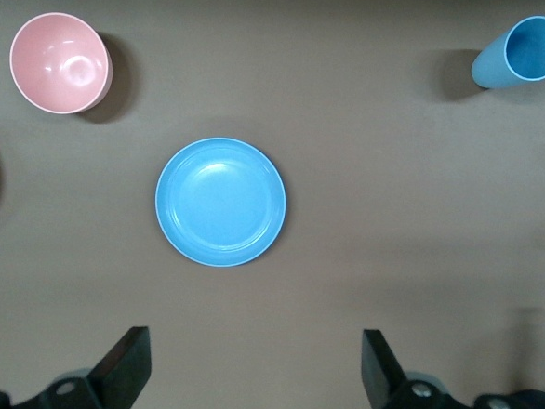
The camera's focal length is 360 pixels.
<question>Could you tell me how far apart the spot at pixel column 189, row 14 and the spot at pixel column 43, row 136 really are?</question>
<answer>~29.6 cm</answer>
<question>What is the distance between the camera and the spot at pixel column 500, row 138?</question>
<answer>~55.5 cm</answer>
<question>Judge whether the spot at pixel column 399, row 262 lies more than 40 cm away from the camera. Yes or no?</question>
<answer>Yes</answer>
<question>What depth would a depth sensor at the camera report for the spot at pixel column 333, row 67?</question>
<answer>~54.9 cm</answer>
